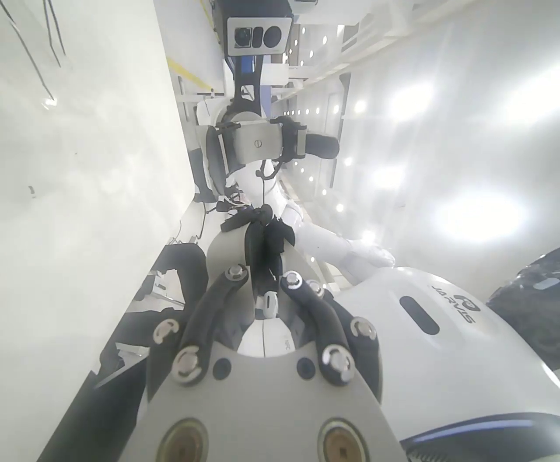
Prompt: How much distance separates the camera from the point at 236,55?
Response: 18.9cm

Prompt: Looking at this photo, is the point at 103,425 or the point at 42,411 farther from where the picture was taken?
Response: the point at 103,425

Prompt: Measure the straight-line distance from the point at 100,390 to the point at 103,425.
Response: 8.0cm

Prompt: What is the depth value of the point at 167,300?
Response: 156.2cm

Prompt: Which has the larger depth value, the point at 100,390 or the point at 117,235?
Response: the point at 100,390

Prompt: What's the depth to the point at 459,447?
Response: 24.4cm

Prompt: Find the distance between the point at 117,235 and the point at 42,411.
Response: 20.9cm

